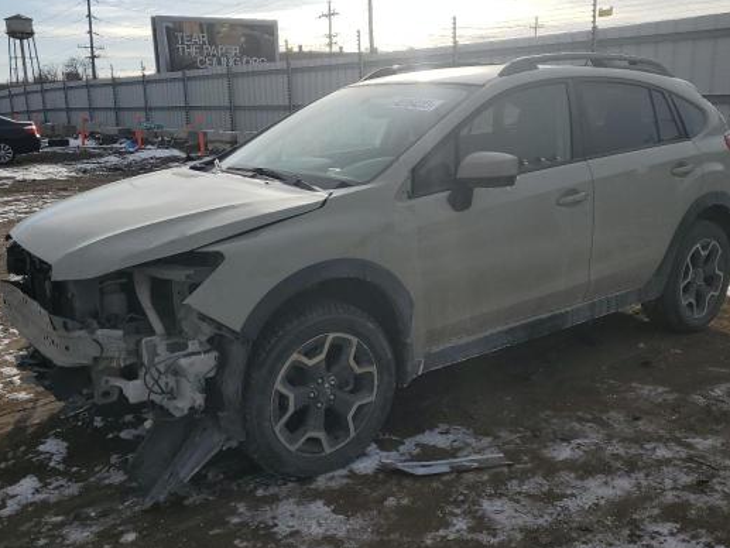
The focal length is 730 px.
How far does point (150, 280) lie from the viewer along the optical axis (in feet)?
10.2

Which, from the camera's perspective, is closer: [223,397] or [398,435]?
[223,397]

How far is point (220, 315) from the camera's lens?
293 cm

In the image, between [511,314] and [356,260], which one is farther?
[511,314]

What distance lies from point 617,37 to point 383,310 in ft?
37.6

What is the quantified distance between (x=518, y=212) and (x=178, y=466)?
2.09 m

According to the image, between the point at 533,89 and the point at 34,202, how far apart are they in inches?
432

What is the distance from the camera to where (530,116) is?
4.06 metres

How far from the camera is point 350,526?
296 centimetres

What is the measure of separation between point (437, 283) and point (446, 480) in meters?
0.93

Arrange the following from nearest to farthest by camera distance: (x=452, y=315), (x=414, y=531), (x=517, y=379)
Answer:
(x=414, y=531) < (x=452, y=315) < (x=517, y=379)

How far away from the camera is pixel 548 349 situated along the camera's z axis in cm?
496

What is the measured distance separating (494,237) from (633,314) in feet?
8.19

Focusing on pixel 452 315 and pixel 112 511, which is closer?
pixel 112 511

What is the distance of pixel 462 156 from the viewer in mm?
3659

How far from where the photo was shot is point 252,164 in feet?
13.6

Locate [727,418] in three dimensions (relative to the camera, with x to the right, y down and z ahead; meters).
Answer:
(1.94, 0.77, 3.87)

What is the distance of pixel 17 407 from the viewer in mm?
4218

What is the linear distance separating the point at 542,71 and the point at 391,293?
1.71m

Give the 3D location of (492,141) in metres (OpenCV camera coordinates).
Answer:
(0.67, -0.70, 3.84)

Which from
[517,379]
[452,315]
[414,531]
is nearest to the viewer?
[414,531]

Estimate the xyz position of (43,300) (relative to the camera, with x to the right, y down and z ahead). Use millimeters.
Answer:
(-1547, 125, 3500)

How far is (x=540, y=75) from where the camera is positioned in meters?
4.11
